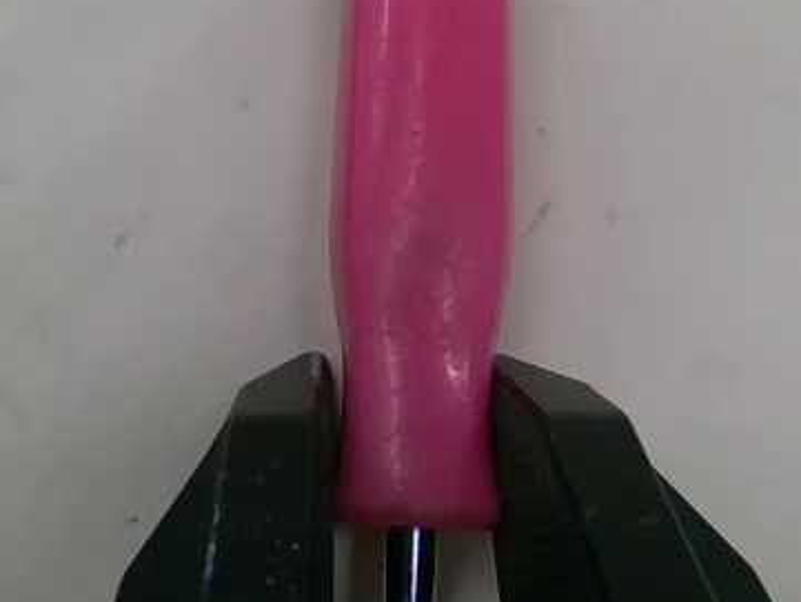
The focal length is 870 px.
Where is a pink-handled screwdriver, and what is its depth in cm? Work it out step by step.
Position in the image: (420, 129)
Opposite edges: (339, 325), (495, 330)
Span in the image = √((495 − 339)² + (330 − 325)²) = 156 px
Real span ≈ 1.7 cm
Distance from the camera = focal length × real span / span in the image = 870 × 1.7 / 156 = 9.5 cm
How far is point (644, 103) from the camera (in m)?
0.12
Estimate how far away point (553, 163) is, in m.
0.11
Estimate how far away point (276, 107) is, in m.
0.11
